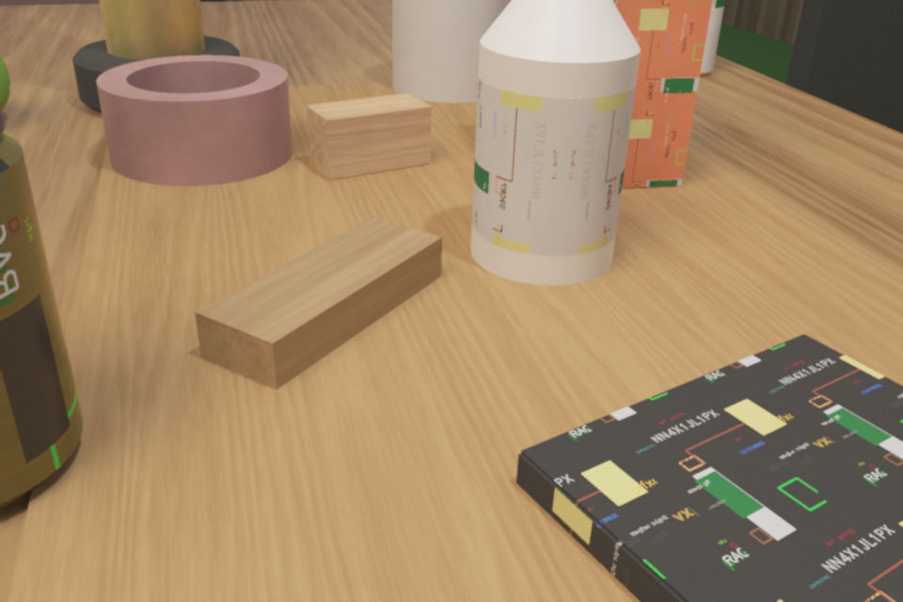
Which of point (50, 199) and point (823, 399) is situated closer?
point (823, 399)

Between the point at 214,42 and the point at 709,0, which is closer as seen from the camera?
the point at 709,0

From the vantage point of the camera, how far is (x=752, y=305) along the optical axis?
370mm

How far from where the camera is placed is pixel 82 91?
1.932ft

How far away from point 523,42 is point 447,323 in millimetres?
117

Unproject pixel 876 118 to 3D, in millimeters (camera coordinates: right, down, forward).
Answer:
(1038, -447, 2063)

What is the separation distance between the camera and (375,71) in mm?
723

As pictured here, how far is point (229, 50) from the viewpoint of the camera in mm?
615

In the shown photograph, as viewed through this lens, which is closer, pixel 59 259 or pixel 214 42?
pixel 59 259

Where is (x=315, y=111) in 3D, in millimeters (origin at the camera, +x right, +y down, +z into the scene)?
(-78, -108, 482)

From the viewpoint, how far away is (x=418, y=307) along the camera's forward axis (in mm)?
360

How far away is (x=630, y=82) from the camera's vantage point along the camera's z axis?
1.155 feet

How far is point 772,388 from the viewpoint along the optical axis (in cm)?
29.2

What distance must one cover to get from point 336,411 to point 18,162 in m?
0.127

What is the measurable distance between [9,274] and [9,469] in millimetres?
58

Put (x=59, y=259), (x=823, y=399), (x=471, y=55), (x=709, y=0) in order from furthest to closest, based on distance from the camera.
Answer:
1. (x=471, y=55)
2. (x=709, y=0)
3. (x=59, y=259)
4. (x=823, y=399)

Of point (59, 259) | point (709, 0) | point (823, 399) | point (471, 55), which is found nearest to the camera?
point (823, 399)

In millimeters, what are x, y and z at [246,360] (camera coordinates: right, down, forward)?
(-74, 22, 306)

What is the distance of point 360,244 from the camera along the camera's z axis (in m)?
0.367

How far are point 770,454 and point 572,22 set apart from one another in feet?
0.598

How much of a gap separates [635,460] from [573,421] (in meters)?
0.040

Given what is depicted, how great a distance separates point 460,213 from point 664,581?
26.9 centimetres

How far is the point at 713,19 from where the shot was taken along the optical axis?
28.07 inches
